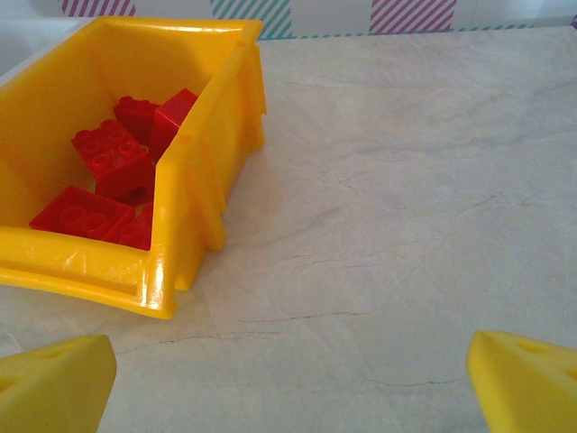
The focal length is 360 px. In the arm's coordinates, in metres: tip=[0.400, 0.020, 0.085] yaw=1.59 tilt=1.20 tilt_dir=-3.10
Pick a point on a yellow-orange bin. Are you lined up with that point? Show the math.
Yellow-orange bin: pixel (139, 58)
Where the gripper would land if lowered straight down: (299, 419)
Error right in the picture ≈ -0.105 m
Error up in the picture ≈ 0.216 m
Picture right, in the arm's axes = (cos(yaw), sin(yaw)) = (cos(1.59), sin(1.59)) = (-0.019, 1.000)
Picture up, in the arm's axes = (-sin(yaw), cos(yaw)) = (-1.000, -0.019)
Move = error right × picture right + error up × picture up = -0.105 × (-0.019, 1.000) + 0.216 × (-1.000, -0.019) = (-0.214, -0.109) m
New position = tip + move = (0.400, 0.020) + (-0.214, -0.109) = (0.186, -0.089) m
Length of the move = √((-0.214)² + (-0.109)²) = 0.240 m
Lined up (within 0.02 m)? 0.240 ≥ 0.02, so no
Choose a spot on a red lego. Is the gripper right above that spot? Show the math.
Red lego: pixel (171, 113)
Where the gripper would land if lowered straight down: (299, 419)
Error right in the picture ≈ -0.074 m
Error up in the picture ≈ 0.163 m
Picture right, in the arm's axes = (cos(yaw), sin(yaw)) = (cos(1.59), sin(1.59)) = (-0.019, 1.000)
Picture up, in the arm's axes = (-sin(yaw), cos(yaw)) = (-1.000, -0.019)
Move = error right × picture right + error up × picture up = -0.074 × (-0.019, 1.000) + 0.163 × (-1.000, -0.019) = (-0.162, -0.077) m
New position = tip + move = (0.400, 0.020) + (-0.162, -0.077) = (0.238, -0.057) m
Length of the move = √((-0.162)² + (-0.077)²) = 0.179 m
Lined up (within 0.02 m)? 0.179 ≥ 0.02, so no
